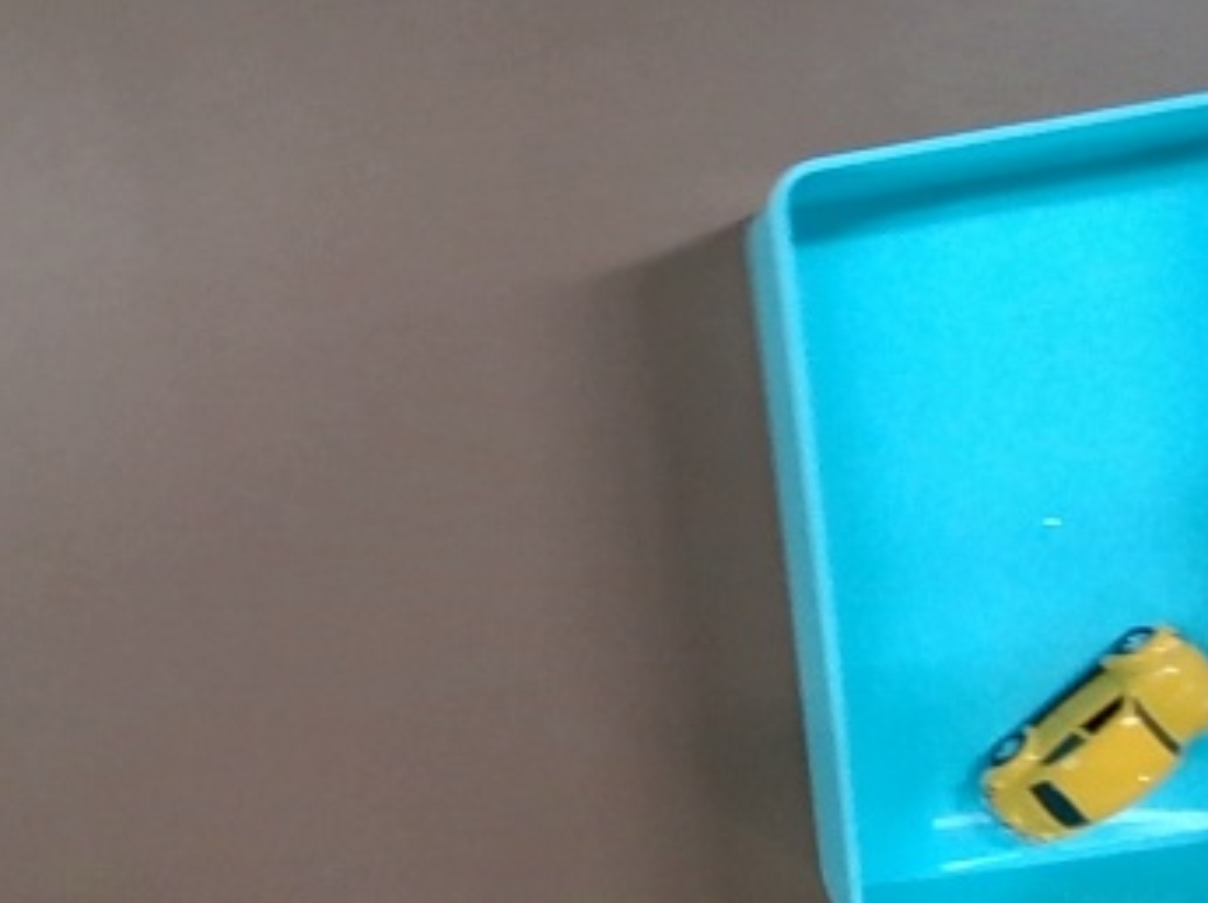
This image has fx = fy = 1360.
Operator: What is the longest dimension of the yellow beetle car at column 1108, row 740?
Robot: approx. 106 mm
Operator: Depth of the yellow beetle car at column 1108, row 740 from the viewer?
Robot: approx. 549 mm
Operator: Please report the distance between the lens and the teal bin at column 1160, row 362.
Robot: approx. 555 mm
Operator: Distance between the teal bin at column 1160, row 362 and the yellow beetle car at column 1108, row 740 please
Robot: approx. 157 mm
